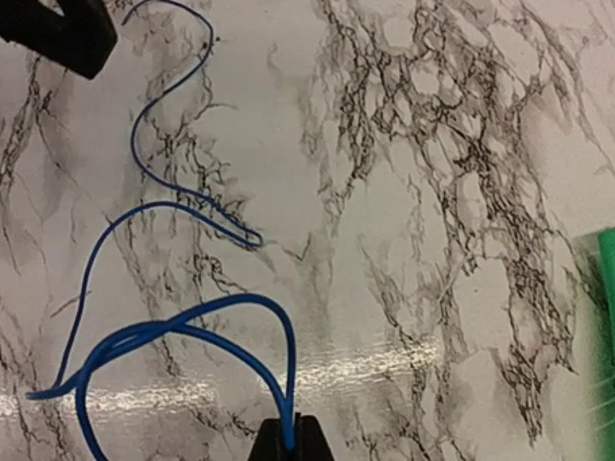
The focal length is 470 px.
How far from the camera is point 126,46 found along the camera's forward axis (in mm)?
282

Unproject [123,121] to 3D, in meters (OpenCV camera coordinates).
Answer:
(-0.114, -0.067, 0.268)

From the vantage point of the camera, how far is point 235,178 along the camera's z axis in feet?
0.884

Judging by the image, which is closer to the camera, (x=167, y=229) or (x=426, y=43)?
(x=167, y=229)

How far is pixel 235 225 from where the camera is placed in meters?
0.262

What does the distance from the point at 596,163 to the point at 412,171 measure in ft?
0.543

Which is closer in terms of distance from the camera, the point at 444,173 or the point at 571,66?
the point at 444,173

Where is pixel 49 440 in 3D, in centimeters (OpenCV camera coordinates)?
(-14.2, 11.9, 21.4)

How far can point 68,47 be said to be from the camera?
0.336 ft

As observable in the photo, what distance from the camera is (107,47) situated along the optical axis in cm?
10.1

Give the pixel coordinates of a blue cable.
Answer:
(184,329)

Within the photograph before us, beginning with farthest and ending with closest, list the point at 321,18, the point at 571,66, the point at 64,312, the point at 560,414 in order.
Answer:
the point at 571,66 → the point at 321,18 → the point at 560,414 → the point at 64,312

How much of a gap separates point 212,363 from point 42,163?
6.26 inches

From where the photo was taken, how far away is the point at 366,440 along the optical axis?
0.243 meters

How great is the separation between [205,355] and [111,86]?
0.178m

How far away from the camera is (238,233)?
261 millimetres

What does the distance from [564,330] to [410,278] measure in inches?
4.69

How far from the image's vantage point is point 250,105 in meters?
0.283
